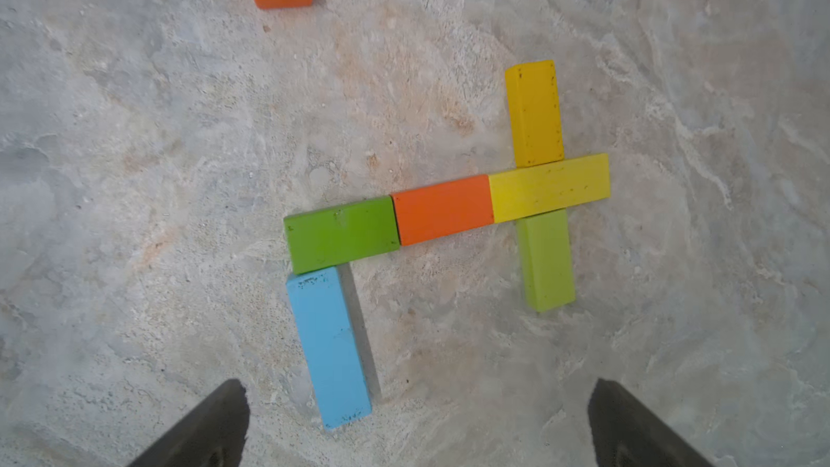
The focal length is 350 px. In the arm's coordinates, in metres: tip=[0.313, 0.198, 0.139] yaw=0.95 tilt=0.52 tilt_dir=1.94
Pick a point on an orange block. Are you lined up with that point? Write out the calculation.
Orange block: at (445, 209)
Spot straight below the gripper: (357, 273)
Error right in the picture ~ 0.050 m
Error up in the picture ~ 0.038 m
Picture right, in the arm's axes = (cos(yaw), sin(yaw)) = (cos(0.95), sin(0.95)) = (0.582, 0.813)
Picture up, in the arm's axes = (-sin(yaw), cos(yaw)) = (-0.813, 0.582)
Move = error right * picture right + error up * picture up = 0.050 * (0.582, 0.813) + 0.038 * (-0.813, 0.582) = (-0.002, 0.063) m
Target = tip + move = (0.313, 0.198) + (-0.002, 0.063) = (0.311, 0.261) m
Length of the move = sqrt((-0.002)**2 + 0.063**2) = 0.063 m
Lined up (within 0.02 m)? 0.063 >= 0.02, so no
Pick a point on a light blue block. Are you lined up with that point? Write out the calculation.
Light blue block: at (326, 338)
Spot straight below the gripper: (357, 273)
Error right in the picture ~ -0.020 m
Error up in the picture ~ -0.030 m
Picture right, in the arm's axes = (cos(yaw), sin(yaw)) = (cos(0.95), sin(0.95)) = (0.582, 0.813)
Picture up, in the arm's axes = (-sin(yaw), cos(yaw)) = (-0.813, 0.582)
Move = error right * picture right + error up * picture up = -0.020 * (0.582, 0.813) + (-0.030) * (-0.813, 0.582) = (0.013, -0.034) m
Target = tip + move = (0.313, 0.198) + (0.013, -0.034) = (0.326, 0.164) m
Length of the move = sqrt(0.013**2 + (-0.034)**2) = 0.036 m
Lined up (within 0.02 m)? 0.036 >= 0.02, so no
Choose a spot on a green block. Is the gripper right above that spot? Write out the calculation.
Green block: at (336, 235)
Spot straight below the gripper: (357, 273)
Error right in the picture ~ -0.014 m
Error up in the picture ~ 0.025 m
Picture right, in the arm's axes = (cos(yaw), sin(yaw)) = (cos(0.95), sin(0.95)) = (0.582, 0.813)
Picture up, in the arm's axes = (-sin(yaw), cos(yaw)) = (-0.813, 0.582)
Move = error right * picture right + error up * picture up = -0.014 * (0.582, 0.813) + 0.025 * (-0.813, 0.582) = (-0.028, 0.003) m
Target = tip + move = (0.313, 0.198) + (-0.028, 0.003) = (0.285, 0.201) m
Length of the move = sqrt((-0.028)**2 + 0.003**2) = 0.028 m
Lined up (within 0.02 m)? 0.028 >= 0.02, so no
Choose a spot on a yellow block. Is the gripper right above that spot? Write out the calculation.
Yellow block: at (529, 192)
Spot straight below the gripper: (357, 273)
Error right in the picture ~ 0.110 m
Error up in the picture ~ 0.048 m
Picture right, in the arm's axes = (cos(yaw), sin(yaw)) = (cos(0.95), sin(0.95)) = (0.582, 0.813)
Picture up, in the arm's axes = (-sin(yaw), cos(yaw)) = (-0.813, 0.582)
Move = error right * picture right + error up * picture up = 0.110 * (0.582, 0.813) + 0.048 * (-0.813, 0.582) = (0.025, 0.117) m
Target = tip + move = (0.313, 0.198) + (0.025, 0.117) = (0.338, 0.315) m
Length of the move = sqrt(0.025**2 + 0.117**2) = 0.120 m
Lined up (within 0.02 m)? 0.120 >= 0.02, so no
